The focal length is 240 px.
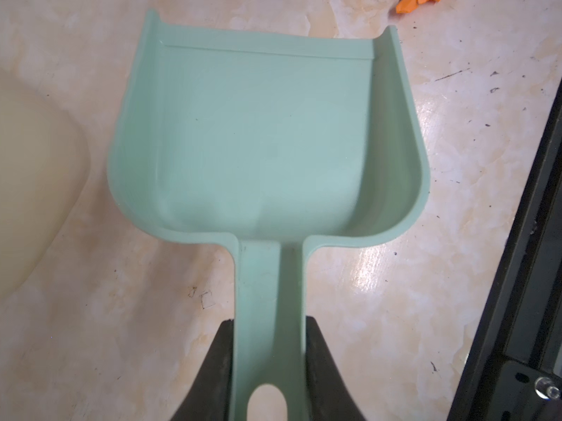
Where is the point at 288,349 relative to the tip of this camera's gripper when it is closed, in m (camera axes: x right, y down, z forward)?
(0.010, -0.004, -0.016)

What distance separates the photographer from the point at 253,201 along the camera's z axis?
0.12m

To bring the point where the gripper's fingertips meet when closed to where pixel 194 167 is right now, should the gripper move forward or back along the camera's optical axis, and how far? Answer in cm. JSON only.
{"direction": "forward", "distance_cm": 2.5}

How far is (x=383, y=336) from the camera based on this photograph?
21.9 cm

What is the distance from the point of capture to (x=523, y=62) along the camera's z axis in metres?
0.23

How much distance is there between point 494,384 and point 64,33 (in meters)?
0.50

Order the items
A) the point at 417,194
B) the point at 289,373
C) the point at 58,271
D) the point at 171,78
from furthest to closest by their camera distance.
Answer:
the point at 58,271
the point at 171,78
the point at 417,194
the point at 289,373

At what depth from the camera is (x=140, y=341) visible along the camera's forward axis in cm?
21.1

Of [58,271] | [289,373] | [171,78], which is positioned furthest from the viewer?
[58,271]

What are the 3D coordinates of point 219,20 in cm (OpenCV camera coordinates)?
(-6.0, -17.2, 21.7)

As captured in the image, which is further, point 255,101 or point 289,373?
point 255,101

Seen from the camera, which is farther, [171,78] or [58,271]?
[58,271]

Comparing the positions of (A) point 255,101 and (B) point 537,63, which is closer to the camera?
(A) point 255,101

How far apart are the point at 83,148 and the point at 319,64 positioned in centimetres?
22.5

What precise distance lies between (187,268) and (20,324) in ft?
0.54

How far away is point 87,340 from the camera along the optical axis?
20.9 cm

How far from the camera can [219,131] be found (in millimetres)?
123

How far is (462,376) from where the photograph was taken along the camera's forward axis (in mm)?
219

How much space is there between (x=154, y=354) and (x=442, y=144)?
1.037ft

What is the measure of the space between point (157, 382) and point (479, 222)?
318 millimetres

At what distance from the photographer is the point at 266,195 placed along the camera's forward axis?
124mm

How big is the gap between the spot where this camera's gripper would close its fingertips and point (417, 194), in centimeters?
8.3

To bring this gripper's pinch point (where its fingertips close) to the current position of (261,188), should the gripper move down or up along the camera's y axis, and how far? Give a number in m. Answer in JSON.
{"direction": "up", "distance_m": 0.058}

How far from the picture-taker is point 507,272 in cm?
22.4

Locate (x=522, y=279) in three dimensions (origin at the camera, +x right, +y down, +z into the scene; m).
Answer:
(0.208, 0.055, 0.224)

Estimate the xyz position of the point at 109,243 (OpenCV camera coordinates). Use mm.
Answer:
(-162, 29, 211)

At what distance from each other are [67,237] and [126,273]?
0.218ft
